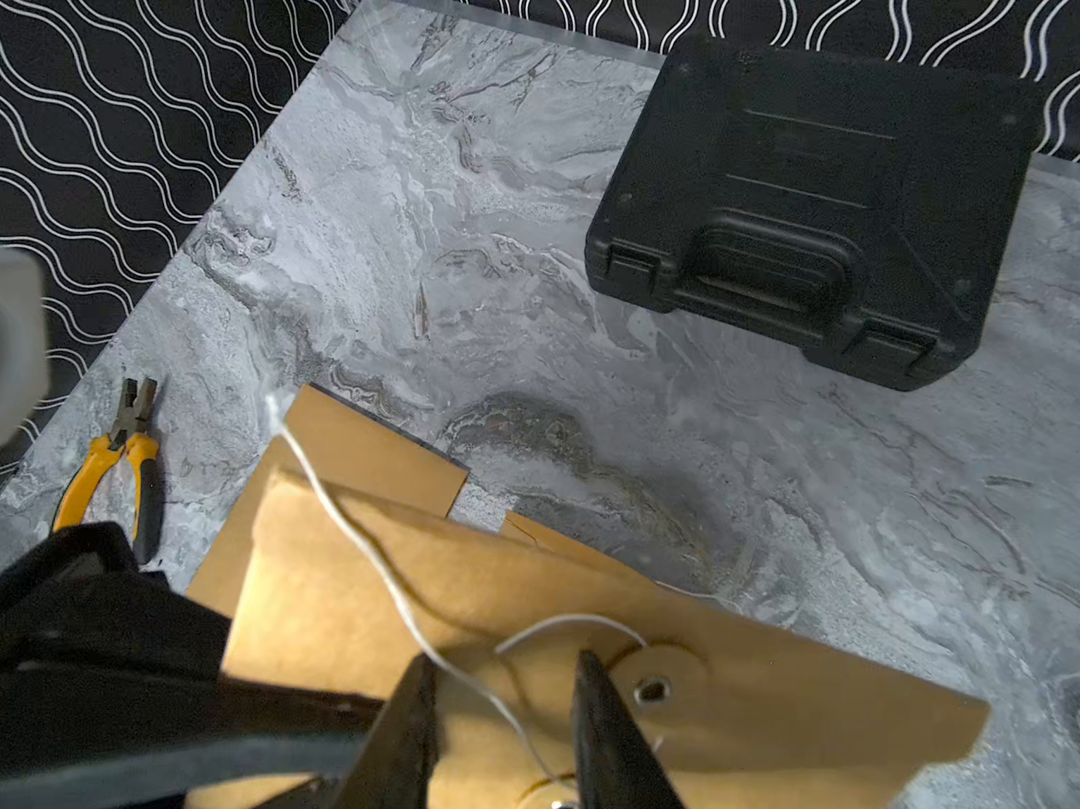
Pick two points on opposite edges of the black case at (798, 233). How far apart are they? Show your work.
Physical size ≈ 19.2 cm
Edges: (770, 335), (847, 57)
Size in the image = √((847 − 770)² + (335 − 57)²) = 288 px
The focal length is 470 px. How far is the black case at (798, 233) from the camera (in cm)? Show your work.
Distance = focal length × physical size / size in the image = 470 × 19.2 / 288 = 31.3 cm
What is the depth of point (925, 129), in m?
0.300
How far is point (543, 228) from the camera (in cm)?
41.8
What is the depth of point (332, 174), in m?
0.491
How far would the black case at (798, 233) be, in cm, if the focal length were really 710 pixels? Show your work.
Distance = focal length × physical size / size in the image = 710 × 19.2 / 288 = 47.3 cm
